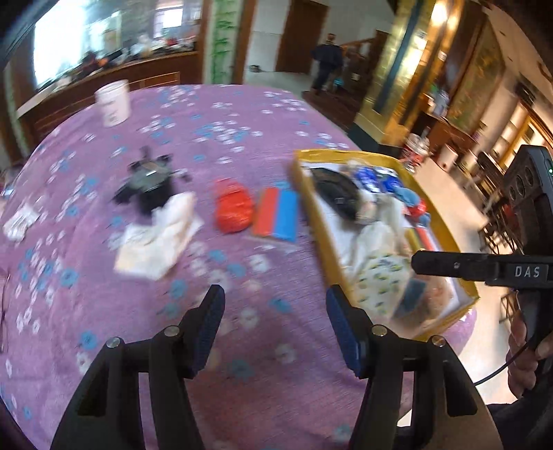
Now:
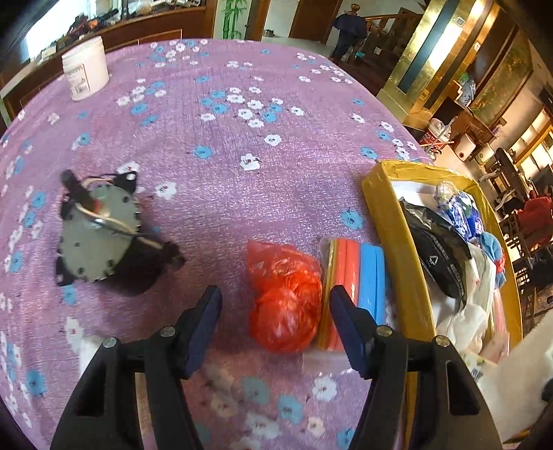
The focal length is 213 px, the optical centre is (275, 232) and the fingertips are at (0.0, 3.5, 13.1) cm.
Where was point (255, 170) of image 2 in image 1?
[227, 163]
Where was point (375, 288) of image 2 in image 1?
[289, 212]
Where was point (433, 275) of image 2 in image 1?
[343, 210]
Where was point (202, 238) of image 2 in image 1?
[197, 192]
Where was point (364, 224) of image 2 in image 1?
[290, 187]
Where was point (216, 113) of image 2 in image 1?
[205, 137]
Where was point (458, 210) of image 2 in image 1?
[369, 175]
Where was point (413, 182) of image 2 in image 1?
[329, 163]
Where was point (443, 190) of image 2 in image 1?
[352, 163]
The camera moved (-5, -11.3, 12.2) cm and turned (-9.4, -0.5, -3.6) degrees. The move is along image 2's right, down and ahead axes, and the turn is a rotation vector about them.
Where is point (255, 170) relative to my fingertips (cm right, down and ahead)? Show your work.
In image 1: (227, 163)
Lens distortion: too large to triangulate
Depth by eye ≈ 18.7 cm
Right of the camera ≈ -1.8 cm
Down from the camera ≈ -5.7 cm
Offset = (right, down, depth) - fingertips = (-1.8, -5.7, 18.7) - (0.0, 3.5, 13.1) = (-1.8, -9.2, 5.6) cm
Between the fingers? no
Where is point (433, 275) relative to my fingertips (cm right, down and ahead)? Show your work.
In image 1: (343, 210)
Lens distortion: too large to triangulate
Depth by eye ≈ 16.1 cm
Right of the camera ≈ 15.2 cm
Down from the camera ≈ 4.1 cm
Offset = (right, down, depth) - fingertips = (15.2, 4.1, 16.1) - (0.0, 3.5, 13.1) = (15.2, 0.6, 3.0) cm
Between the fingers? no
